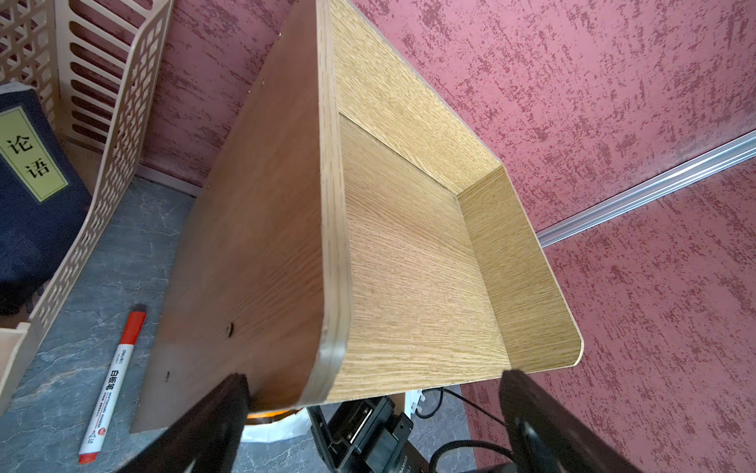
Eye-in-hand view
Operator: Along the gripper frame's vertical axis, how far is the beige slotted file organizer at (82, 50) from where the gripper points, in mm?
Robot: Go 126 mm up.
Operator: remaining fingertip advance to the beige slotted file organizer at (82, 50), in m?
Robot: Something like 0.279 m.
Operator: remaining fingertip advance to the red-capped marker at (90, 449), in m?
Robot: Something like 0.088 m.
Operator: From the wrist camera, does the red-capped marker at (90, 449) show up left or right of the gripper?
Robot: Easy: left.
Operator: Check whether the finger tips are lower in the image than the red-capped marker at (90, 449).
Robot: No.
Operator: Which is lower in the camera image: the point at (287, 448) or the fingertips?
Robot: In the camera image, the point at (287, 448) appears lower than the fingertips.
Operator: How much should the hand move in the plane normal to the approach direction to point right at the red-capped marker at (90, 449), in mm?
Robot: Go 294 mm to the left and 220 mm down.
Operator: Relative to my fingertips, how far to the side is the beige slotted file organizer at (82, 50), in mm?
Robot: Around 317 mm to the left.
